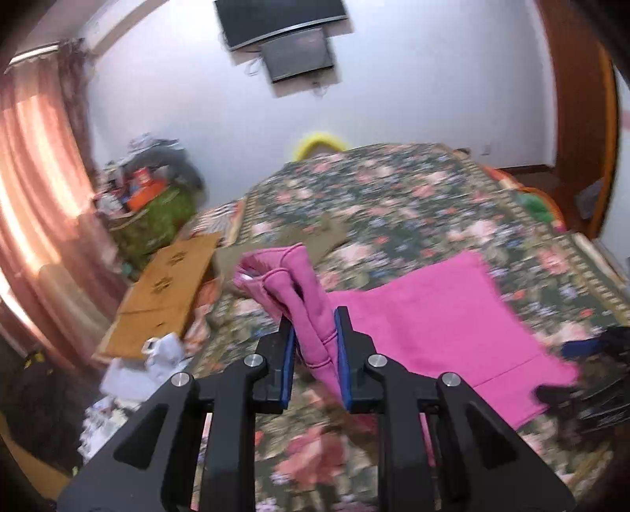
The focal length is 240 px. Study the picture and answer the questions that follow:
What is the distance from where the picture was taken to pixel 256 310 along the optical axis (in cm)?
44.7

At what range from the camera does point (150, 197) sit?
3.997ft

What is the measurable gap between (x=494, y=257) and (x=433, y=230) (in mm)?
132

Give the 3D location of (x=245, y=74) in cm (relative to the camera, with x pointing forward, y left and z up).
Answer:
(114.3, 43.5, 110.5)

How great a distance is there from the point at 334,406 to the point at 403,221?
1.185ft

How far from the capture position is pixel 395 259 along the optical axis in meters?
0.372

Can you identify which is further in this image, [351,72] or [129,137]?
[129,137]

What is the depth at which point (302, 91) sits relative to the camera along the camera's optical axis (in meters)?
1.235

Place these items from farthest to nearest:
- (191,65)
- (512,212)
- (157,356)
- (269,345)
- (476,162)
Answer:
1. (191,65)
2. (476,162)
3. (157,356)
4. (512,212)
5. (269,345)

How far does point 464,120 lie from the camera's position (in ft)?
4.191

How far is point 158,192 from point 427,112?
1.824 metres

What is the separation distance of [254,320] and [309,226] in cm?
31.3

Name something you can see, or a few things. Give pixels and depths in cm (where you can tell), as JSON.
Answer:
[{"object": "flat cardboard box", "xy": [165, 287], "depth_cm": 63.8}, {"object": "heaped green bag", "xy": [157, 212], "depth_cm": 125.0}, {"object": "floor", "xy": [49, 400]}, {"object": "olive garment", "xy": [315, 236]}, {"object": "floral bedspread", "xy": [393, 189], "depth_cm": 57.7}]

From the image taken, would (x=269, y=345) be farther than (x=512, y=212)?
No

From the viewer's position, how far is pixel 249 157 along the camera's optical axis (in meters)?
1.493

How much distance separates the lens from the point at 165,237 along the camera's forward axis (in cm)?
133.0

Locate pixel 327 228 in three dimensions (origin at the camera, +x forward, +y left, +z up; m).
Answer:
(0.526, -0.025, 0.057)

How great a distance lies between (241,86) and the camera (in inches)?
46.87
